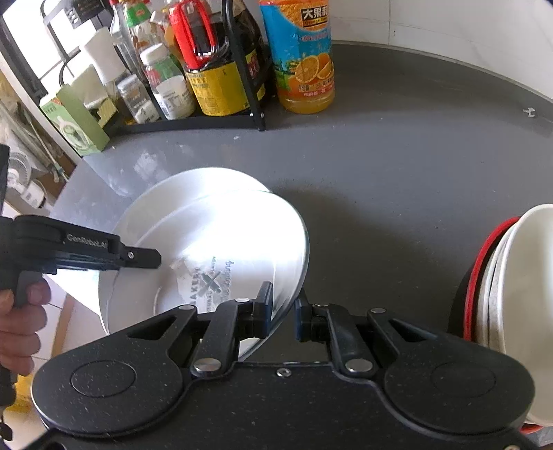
Does the camera see pixel (147, 295) from a shorter distance than pixel (381, 183)?
A. Yes
B. No
-> A
Compute the depth of pixel (389, 281) in camera coordinates.
A. 101 mm
B. 219 mm
C. 148 mm
-> B
Tell me how far into the scene pixel (310, 74) sits, measured from the camera.
A. 274 mm
B. 527 mm
-> A
